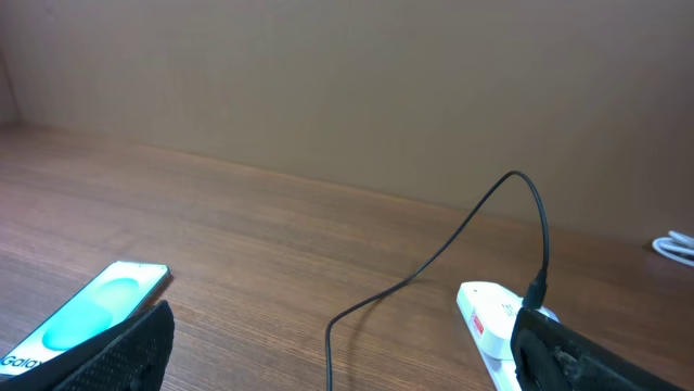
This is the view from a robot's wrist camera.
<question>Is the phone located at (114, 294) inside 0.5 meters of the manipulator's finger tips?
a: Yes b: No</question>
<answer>a</answer>
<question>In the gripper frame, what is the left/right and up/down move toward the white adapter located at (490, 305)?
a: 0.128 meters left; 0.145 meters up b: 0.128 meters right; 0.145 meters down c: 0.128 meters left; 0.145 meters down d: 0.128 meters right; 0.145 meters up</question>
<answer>b</answer>
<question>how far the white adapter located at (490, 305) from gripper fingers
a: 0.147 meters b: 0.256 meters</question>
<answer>b</answer>
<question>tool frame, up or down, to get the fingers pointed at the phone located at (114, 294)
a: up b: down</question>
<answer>b</answer>
